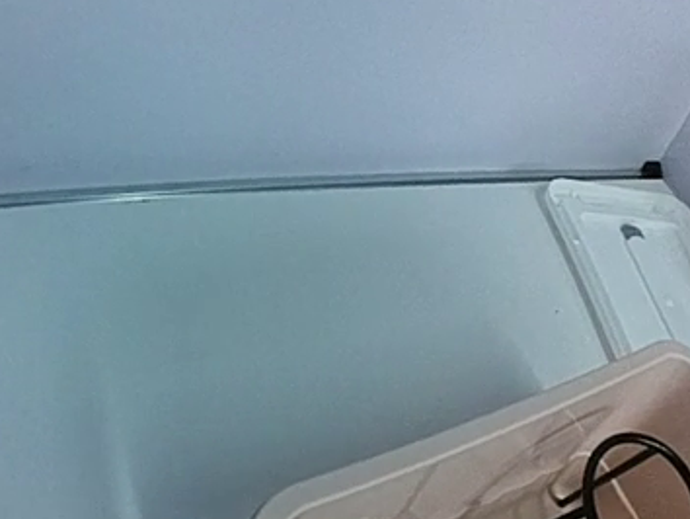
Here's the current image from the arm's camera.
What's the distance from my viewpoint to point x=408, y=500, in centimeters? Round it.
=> 30 centimeters
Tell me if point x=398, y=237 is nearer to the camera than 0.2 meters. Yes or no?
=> No
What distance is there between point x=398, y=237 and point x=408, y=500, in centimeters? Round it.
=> 30 centimeters
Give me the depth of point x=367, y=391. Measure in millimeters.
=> 457 millimeters
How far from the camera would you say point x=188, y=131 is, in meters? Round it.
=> 0.53 meters
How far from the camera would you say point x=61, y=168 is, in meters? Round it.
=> 0.51 meters
